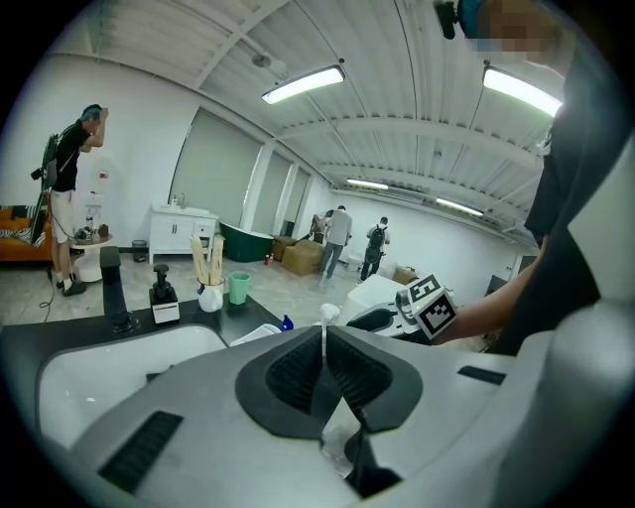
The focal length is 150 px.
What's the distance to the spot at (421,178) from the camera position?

approximately 108.6 in

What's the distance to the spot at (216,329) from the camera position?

approximately 12.2 in

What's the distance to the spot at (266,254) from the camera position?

approximately 123.7 in

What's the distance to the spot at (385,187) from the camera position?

approximately 138.9 in

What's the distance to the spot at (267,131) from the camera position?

approximately 98.0 in

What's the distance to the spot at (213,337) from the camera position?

approximately 11.4 in

